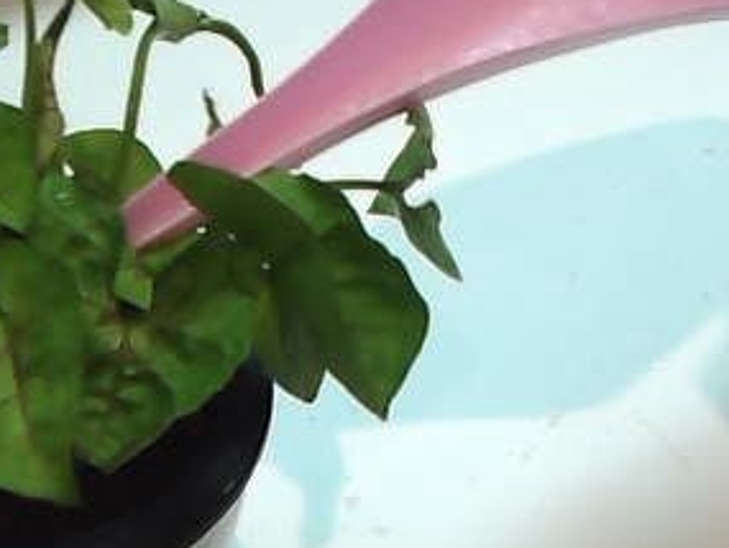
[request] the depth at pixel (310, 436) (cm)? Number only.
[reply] 48.0
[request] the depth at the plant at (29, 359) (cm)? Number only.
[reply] 23.3
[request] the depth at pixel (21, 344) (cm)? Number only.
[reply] 23.4
